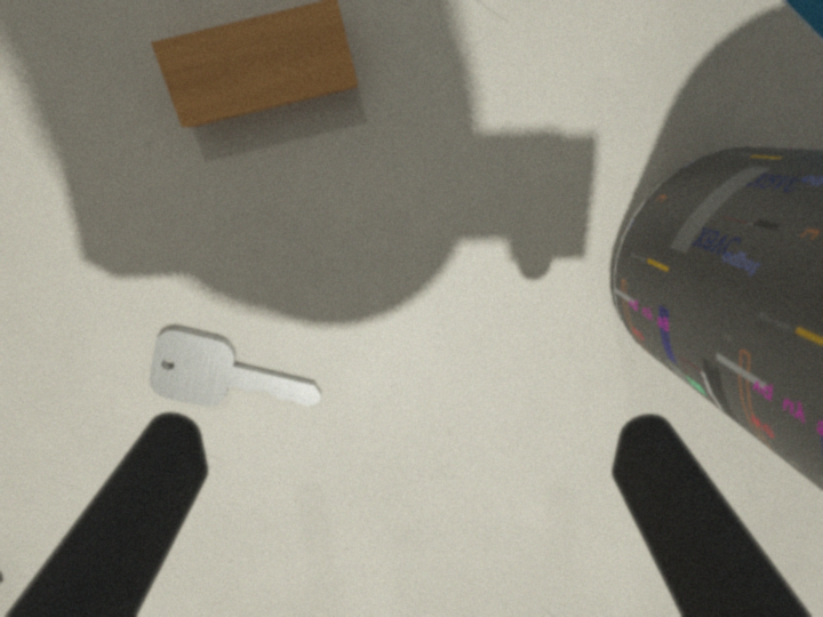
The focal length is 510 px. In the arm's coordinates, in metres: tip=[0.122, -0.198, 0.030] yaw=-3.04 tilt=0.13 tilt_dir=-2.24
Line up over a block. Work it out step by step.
Block: at (256, 63)
Spot straight below the gripper: (390, 316)
Gap right in the image ≈ -0.034 m
Gap up in the image ≈ 0.073 m
Image right, in the arm's axes = (cos(yaw), sin(yaw)) = (cos(-3.04), sin(-3.04)) = (-0.995, -0.101)
Image up, in the arm's axes = (-sin(yaw), cos(yaw)) = (0.101, -0.995)
Move = gap right × image right + gap up × image up = -0.034 × (-0.995, -0.101) + 0.073 × (0.101, -0.995) = (0.041, -0.069) m
Goal = tip + move = (0.122, -0.198) + (0.041, -0.069) = (0.163, -0.267) m
Length of the move = √(0.041² + (-0.069)²) = 0.080 m
Lined up to begin with (within 0.02 m)? 0.080 ≥ 0.02, so no
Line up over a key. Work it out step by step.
Key: at (215, 371)
Spot straight below the gripper: (390, 316)
Gap right in the image ≈ -0.056 m
Gap up in the image ≈ -0.016 m
Image right, in the arm's axes = (cos(yaw), sin(yaw)) = (cos(-3.04), sin(-3.04)) = (-0.995, -0.101)
Image up, in the arm's axes = (-sin(yaw), cos(yaw)) = (0.101, -0.995)
Move = gap right × image right + gap up × image up = -0.056 × (-0.995, -0.101) + (-0.016) × (0.101, -0.995) = (0.054, 0.022) m
Goal = tip + move = (0.122, -0.198) + (0.054, 0.022) = (0.176, -0.176) m
Length of the move = √(0.054² + 0.022²) = 0.058 m
Lined up to begin with (within 0.02 m)? 0.058 ≥ 0.02, so no
